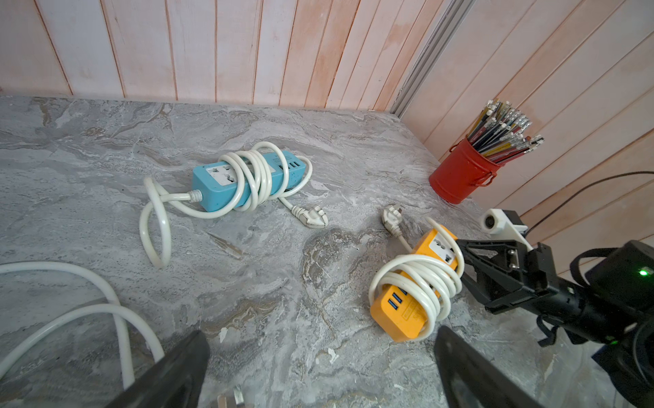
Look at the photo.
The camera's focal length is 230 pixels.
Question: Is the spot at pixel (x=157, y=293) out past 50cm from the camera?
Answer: no

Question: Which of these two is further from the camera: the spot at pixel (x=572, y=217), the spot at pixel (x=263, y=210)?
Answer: spot at pixel (x=572, y=217)

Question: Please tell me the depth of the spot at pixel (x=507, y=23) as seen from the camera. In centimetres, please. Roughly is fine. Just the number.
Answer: 51

